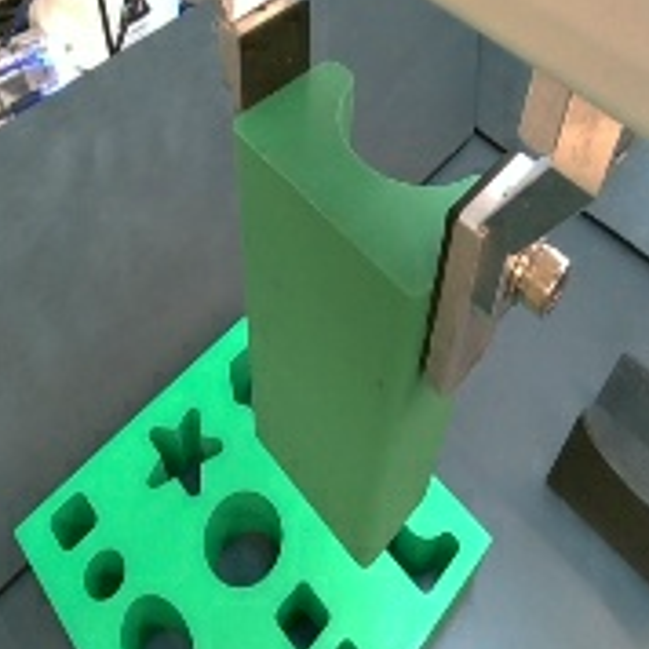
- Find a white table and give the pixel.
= Not in the image.
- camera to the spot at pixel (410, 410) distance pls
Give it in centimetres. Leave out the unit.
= 14.8
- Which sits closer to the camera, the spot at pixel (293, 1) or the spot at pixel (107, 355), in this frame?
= spot at pixel (293, 1)
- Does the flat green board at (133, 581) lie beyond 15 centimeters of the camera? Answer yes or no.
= Yes.
